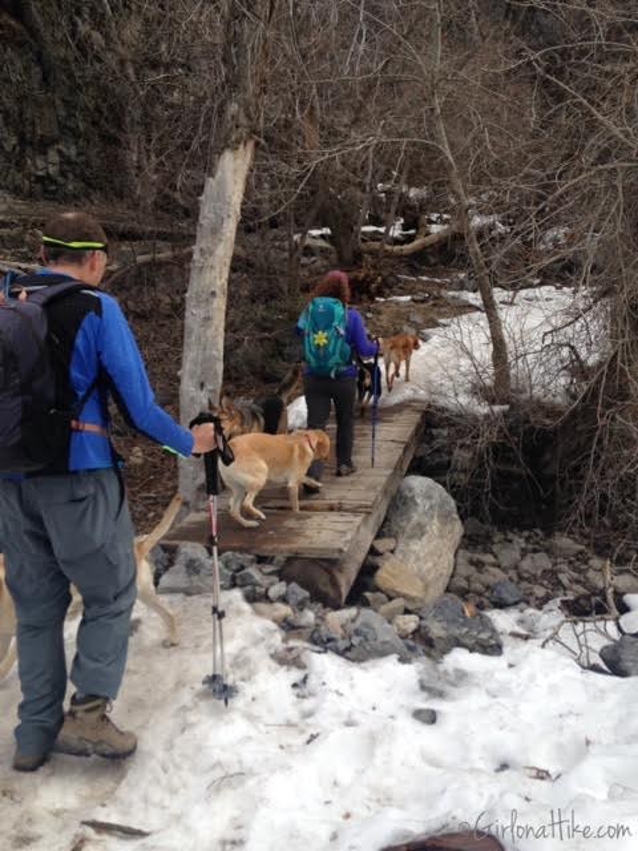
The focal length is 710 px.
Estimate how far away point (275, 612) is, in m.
5.125
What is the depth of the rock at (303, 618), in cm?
506.2
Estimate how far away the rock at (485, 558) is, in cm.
889.8
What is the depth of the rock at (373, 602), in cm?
626.6
